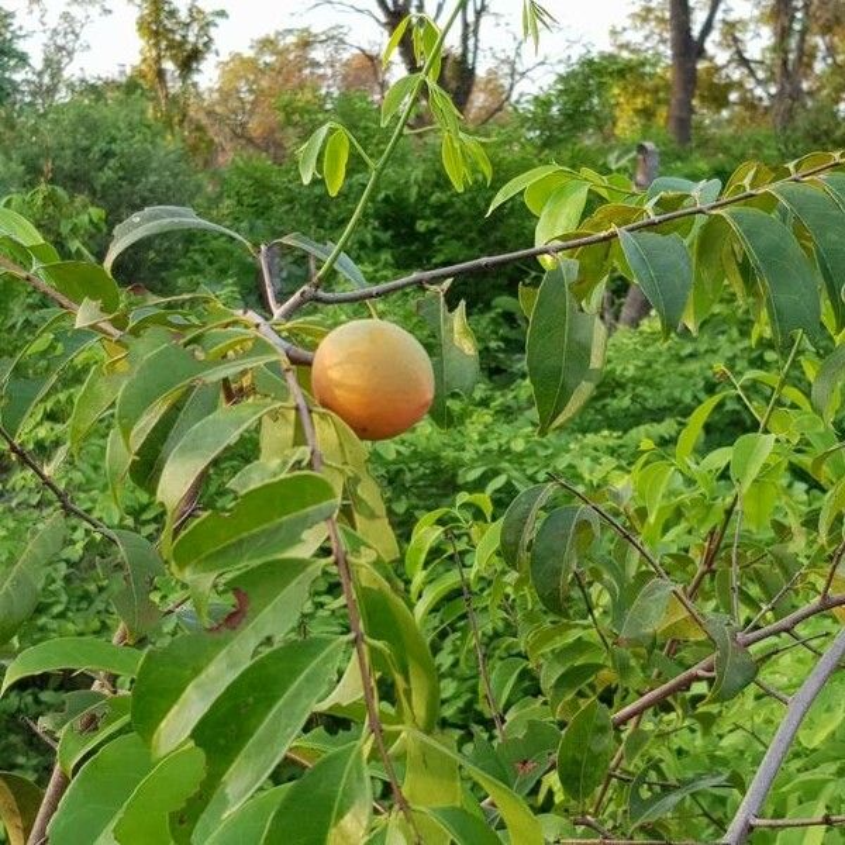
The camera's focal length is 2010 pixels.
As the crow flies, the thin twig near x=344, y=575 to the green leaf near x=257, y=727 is 5 centimetres.
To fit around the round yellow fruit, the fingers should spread 4 centimetres.
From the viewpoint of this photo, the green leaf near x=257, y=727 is 57 centimetres away.
